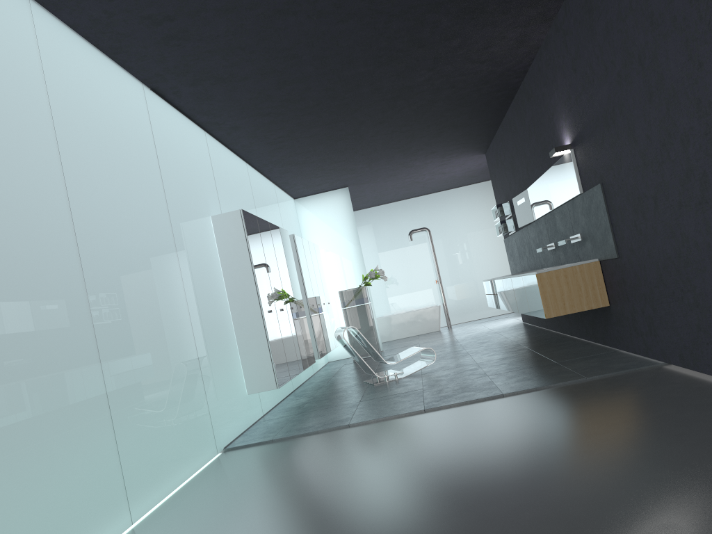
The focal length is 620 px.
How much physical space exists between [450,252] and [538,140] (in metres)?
8.82

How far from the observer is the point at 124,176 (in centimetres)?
533

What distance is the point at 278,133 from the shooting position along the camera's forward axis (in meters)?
8.88

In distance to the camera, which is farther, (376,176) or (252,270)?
(376,176)

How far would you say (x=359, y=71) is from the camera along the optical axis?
23.5 ft

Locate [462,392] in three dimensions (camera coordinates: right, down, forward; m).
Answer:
(1.13, 1.19, 6.55)

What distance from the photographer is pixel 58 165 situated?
4.29 meters

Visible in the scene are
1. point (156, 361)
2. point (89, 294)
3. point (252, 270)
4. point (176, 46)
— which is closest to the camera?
point (89, 294)

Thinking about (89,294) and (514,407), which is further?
(514,407)

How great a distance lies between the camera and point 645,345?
6.23 m

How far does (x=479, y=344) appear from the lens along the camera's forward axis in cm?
1090

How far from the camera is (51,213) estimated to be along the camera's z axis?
13.4 ft

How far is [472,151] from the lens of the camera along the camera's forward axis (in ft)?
42.6

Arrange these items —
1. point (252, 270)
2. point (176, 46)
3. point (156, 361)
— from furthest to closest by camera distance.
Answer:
point (252, 270) → point (176, 46) → point (156, 361)

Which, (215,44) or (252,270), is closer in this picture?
(215,44)

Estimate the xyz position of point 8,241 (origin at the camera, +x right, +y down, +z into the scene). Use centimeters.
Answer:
(-201, -22, 357)

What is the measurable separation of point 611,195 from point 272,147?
5210mm

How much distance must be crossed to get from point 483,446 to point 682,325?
2215 millimetres

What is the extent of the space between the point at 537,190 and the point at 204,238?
5.04 metres

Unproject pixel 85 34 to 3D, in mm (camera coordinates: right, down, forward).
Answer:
(-2226, -2022, 5066)

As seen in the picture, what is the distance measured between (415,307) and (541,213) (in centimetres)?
848

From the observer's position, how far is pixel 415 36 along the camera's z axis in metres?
6.51

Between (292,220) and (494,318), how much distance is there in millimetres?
6408
